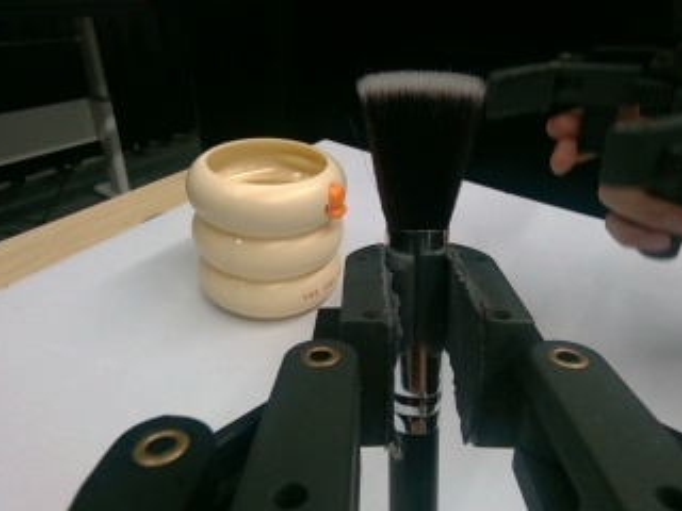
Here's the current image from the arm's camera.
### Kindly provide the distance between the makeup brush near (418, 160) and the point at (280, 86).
144.2 cm

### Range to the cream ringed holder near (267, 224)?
27.3 cm

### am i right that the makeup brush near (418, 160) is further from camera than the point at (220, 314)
No

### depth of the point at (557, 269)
39.4 cm

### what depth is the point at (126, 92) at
204.5 cm

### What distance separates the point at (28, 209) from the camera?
172.0 cm

